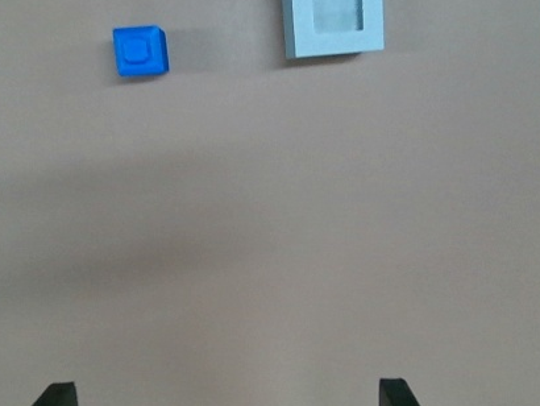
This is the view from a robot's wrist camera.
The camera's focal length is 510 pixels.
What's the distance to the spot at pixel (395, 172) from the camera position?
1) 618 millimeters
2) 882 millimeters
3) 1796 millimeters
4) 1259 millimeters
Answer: 1) 618 millimeters
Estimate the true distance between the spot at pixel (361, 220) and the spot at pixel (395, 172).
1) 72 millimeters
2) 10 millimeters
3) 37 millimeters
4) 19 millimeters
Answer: 1) 72 millimeters
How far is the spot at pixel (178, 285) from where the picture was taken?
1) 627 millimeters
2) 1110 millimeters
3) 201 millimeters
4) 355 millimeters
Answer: 1) 627 millimeters
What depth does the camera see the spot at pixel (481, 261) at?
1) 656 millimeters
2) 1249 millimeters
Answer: 1) 656 millimeters
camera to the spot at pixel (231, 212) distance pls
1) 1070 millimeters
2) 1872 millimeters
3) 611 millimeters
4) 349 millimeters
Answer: 3) 611 millimeters
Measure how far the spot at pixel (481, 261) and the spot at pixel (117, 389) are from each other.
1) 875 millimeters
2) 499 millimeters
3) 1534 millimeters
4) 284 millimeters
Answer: 2) 499 millimeters
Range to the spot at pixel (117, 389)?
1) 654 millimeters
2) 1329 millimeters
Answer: 1) 654 millimeters
